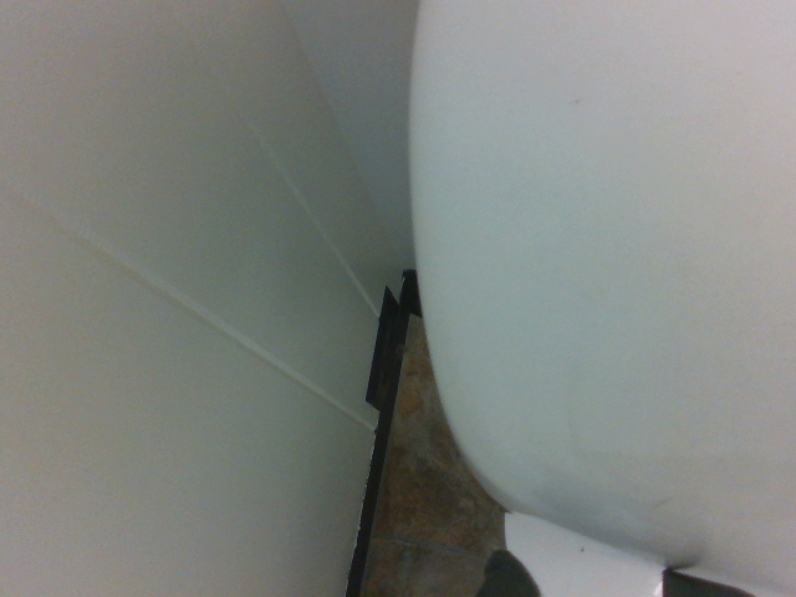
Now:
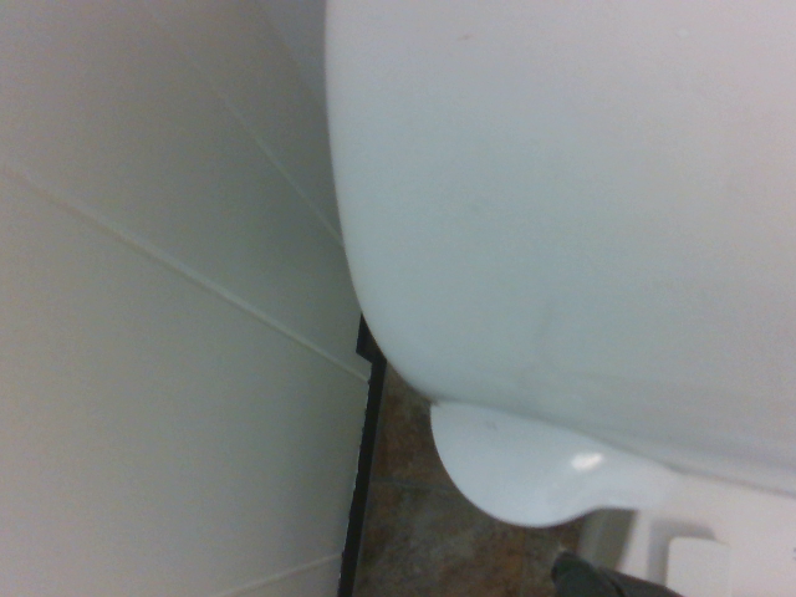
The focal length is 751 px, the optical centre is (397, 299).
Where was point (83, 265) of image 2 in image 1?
[99, 305]
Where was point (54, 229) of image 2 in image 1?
[71, 266]
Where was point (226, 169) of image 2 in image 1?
[251, 208]
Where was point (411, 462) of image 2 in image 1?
[414, 518]
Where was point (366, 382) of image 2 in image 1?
[372, 432]
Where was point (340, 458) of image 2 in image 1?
[342, 513]
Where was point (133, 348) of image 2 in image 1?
[144, 396]
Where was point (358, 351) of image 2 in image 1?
[368, 399]
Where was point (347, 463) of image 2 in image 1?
[349, 518]
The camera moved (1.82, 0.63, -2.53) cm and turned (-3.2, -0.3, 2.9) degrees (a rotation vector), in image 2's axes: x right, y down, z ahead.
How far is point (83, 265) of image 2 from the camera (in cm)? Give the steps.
Same point in image 1: (99, 305)
Lens distortion: small
Without the rotation = (99, 305) rotated by (3.2, 0.3, -2.9) degrees = (103, 278)
Disparity in x = 103 - 83 = 20 px
Pixels from centre = 103 - 397 = -294 px
Depth = (focal length * move right - pixels from centre * move ahead) / disparity = (751 * 1.82 - (-294) * (-2.53)) / 20 = (1366.82 - 743.82) / 20 = 623 / 20 = 31.1 cm
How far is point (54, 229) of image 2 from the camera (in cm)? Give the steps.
Same point in image 1: (71, 266)
Lens distortion: small
Without the rotation = (71, 266) rotated by (3.2, 0.3, -2.9) degrees = (72, 240)
Disparity in x = 72 - 54 = 18 px
Pixels from centre = 72 - 397 = -325 px
Depth = (focal length * move right - pixels from centre * move ahead) / disparity = (751 * 1.82 - (-325) * (-2.53)) / 18 = (1366.82 - 822.25) / 18 = 544.57 / 18 = 30.3 cm
